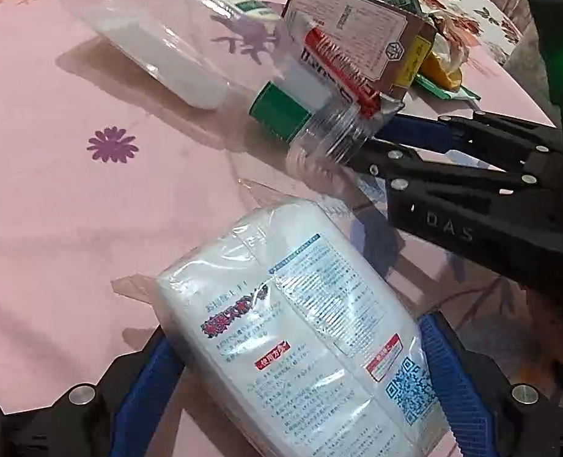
> Given the spot at column 455, row 363 and the spot at column 19, row 39, return the one closer to the camera.
spot at column 455, row 363
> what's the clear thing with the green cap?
looks like a small plastic bottle
> Work out which of the spot at column 200, row 232 and the white packet located at column 310, row 366 is closer to the camera.
white packet located at column 310, row 366
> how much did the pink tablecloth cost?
can't tell from the photo
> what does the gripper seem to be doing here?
grabbing a plastic-wrapped white pack
